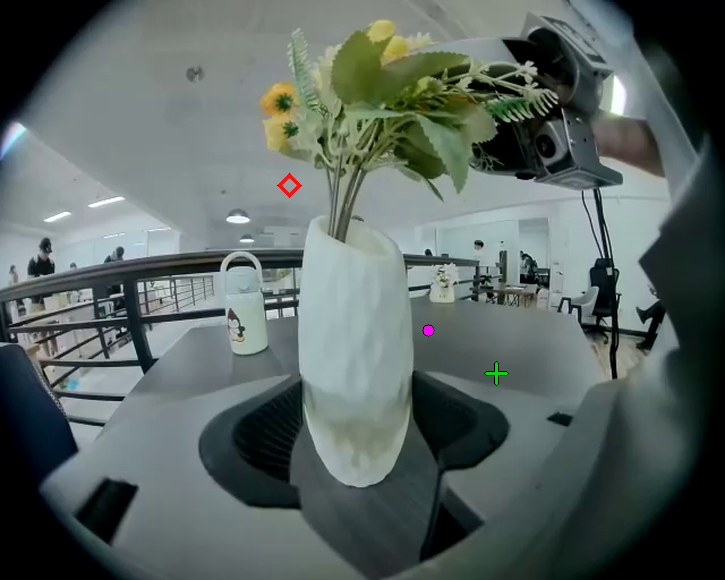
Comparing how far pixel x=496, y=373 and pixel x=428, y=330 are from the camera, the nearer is pixel x=496, y=373.
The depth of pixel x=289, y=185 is 3.83 m.
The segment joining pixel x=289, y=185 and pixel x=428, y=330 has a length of 4.85 m.
